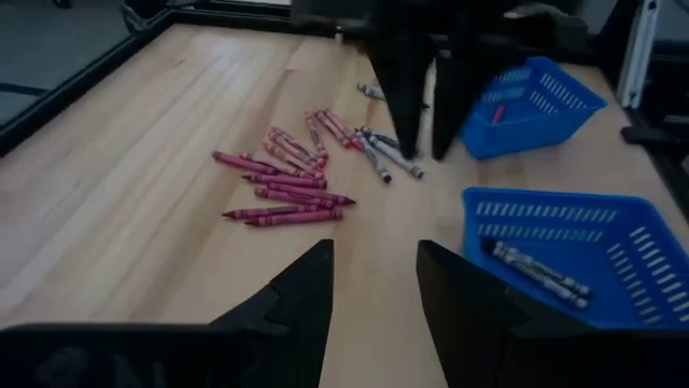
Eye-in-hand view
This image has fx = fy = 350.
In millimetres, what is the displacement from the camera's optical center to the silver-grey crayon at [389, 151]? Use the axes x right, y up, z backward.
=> [48, 52, -394]
